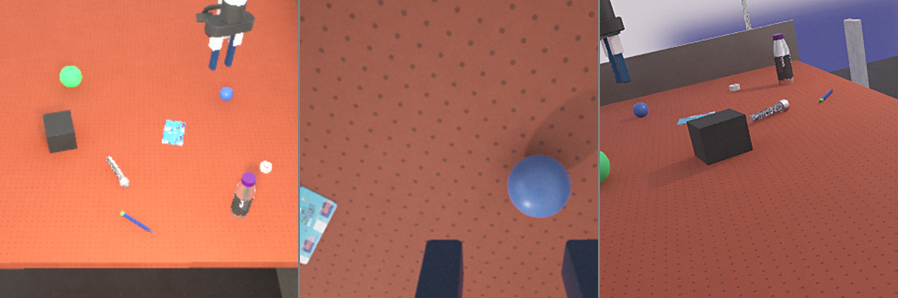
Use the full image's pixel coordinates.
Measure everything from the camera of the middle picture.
the ball seen at (539, 186) depth estimate	7.1 inches
the point at (472, 278) depth estimate	11.2 inches
the point at (465, 60) depth estimate	7.4 inches
the point at (304, 279) depth estimate	12.5 inches
the point at (381, 61) depth estimate	7.8 inches
